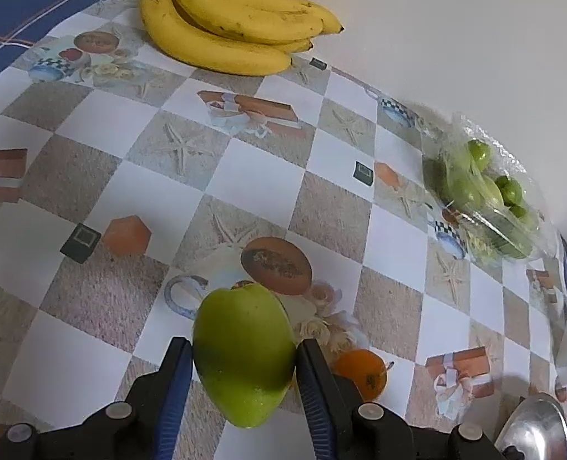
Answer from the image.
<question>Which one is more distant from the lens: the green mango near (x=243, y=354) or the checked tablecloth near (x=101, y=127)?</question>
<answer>My answer is the checked tablecloth.</answer>
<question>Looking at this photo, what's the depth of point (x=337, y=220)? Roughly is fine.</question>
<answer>Roughly 0.27 meters from the viewpoint.</answer>
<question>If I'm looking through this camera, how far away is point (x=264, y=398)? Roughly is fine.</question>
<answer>Around 0.11 meters.</answer>
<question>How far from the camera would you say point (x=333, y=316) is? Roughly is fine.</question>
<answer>It's 0.23 meters away.</answer>
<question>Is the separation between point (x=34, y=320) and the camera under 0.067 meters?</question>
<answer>No.</answer>
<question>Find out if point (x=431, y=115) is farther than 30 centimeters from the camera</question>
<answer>Yes.</answer>
